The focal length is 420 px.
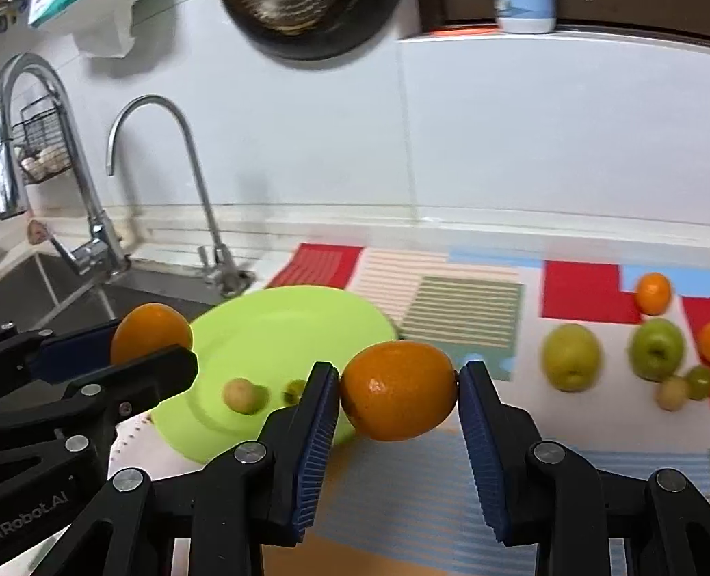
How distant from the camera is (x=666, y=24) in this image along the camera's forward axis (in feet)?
0.954

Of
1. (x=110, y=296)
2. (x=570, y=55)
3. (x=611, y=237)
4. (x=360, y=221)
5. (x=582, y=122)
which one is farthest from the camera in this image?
(x=110, y=296)

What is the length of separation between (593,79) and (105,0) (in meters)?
0.568

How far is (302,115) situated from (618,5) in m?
0.384

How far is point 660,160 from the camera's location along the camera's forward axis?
0.326 metres

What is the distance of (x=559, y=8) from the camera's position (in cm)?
33.6

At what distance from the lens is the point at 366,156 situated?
459mm

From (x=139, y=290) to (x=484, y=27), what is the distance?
0.577 m

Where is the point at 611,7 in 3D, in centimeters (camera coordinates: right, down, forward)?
(26.5, -29.7, 31.0)

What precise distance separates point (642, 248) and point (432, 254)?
0.773 ft

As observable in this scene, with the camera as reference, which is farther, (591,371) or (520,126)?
(520,126)

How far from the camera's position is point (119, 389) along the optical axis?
0.125 metres

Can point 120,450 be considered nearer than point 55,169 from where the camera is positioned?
Yes

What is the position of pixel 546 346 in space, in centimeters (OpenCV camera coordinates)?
(13.9, 4.5, 28.6)

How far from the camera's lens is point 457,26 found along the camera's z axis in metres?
0.395

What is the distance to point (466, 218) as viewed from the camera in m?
0.452

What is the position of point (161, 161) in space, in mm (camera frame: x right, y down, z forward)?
(-309, -192, 592)

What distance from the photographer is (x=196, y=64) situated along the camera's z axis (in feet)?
1.544

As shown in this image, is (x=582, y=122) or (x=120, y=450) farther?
(x=582, y=122)

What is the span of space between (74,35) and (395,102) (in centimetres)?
50.6

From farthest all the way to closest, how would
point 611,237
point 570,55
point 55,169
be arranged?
point 55,169 → point 611,237 → point 570,55

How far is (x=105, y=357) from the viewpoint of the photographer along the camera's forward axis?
0.159m

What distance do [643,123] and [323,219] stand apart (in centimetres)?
38.4
